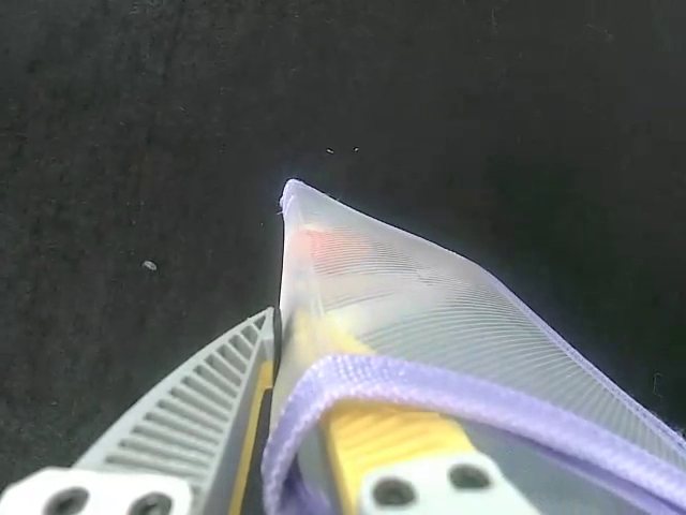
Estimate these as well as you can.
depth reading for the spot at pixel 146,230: 27.9 cm
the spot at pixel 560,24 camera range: 31.5 cm
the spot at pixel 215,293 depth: 28.2 cm
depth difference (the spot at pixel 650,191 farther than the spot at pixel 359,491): 24.7 cm
